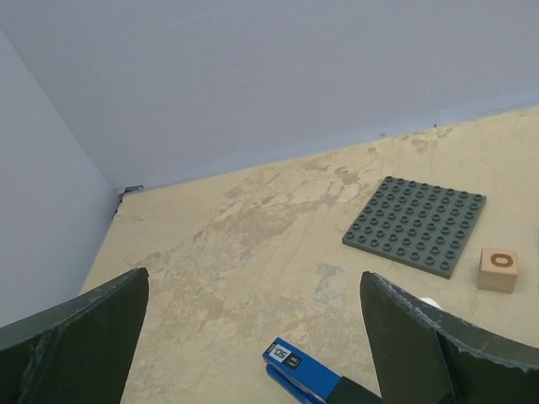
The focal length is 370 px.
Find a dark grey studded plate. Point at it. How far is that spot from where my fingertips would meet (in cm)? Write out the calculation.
Where the fingertips would meet: pixel (253, 282), depth ≈ 14.8 cm
Dark grey studded plate: pixel (414, 223), depth ≈ 43.0 cm
Forward = object depth - fingertip depth = 43.0 - 14.8 = 28.2 cm
Right of the fingertips ≈ 17.4 cm
Down from the fingertips ≈ -2.2 cm
Straight-line distance = sqrt(forward^2 + right^2 + down^2) = sqrt(28.2^2 + 17.4^2 + (-2.2)^2) = 33.2 cm
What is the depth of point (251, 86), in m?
0.574
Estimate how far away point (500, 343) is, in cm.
8.0
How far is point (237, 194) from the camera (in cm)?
58.2
